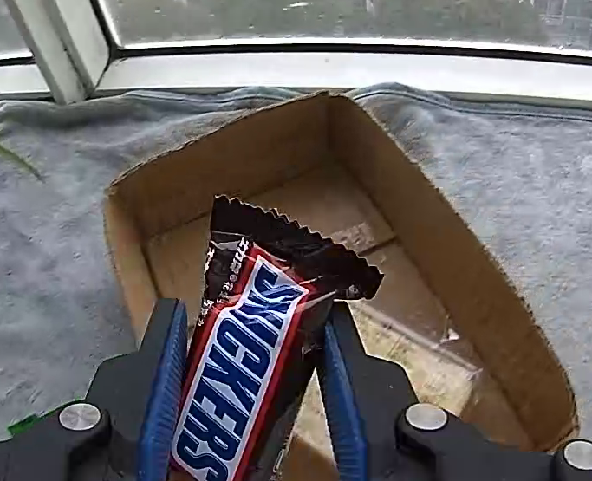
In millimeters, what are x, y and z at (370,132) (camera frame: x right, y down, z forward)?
(47, -67, 327)

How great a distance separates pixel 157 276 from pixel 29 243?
118 millimetres

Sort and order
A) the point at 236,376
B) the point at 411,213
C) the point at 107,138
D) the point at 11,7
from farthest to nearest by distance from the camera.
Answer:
the point at 107,138 > the point at 11,7 > the point at 411,213 > the point at 236,376

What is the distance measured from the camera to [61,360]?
0.318 metres

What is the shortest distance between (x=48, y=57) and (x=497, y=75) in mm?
373

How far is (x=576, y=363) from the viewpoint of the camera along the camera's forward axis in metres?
0.284

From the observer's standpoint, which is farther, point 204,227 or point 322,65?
point 322,65

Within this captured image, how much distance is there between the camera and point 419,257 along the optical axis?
12.65 inches

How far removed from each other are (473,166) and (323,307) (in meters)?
0.293

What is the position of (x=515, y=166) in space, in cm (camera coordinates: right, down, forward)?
(16.2, -5.0, 36.7)

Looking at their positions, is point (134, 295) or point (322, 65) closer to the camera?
point (134, 295)

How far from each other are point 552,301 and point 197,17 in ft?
1.153

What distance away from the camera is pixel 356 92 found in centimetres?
40.5

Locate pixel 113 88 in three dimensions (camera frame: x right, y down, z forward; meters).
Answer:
(-0.162, -0.134, 0.442)

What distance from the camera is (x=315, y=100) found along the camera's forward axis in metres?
0.340

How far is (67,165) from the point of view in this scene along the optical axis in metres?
0.413

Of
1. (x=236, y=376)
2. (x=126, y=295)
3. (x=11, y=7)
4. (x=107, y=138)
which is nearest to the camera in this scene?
(x=236, y=376)

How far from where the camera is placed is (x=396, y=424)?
85 mm

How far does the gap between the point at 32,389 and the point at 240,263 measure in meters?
0.261

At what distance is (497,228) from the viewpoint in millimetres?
342

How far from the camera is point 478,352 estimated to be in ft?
0.948

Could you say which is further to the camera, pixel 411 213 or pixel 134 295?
pixel 411 213

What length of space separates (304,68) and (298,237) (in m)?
0.332
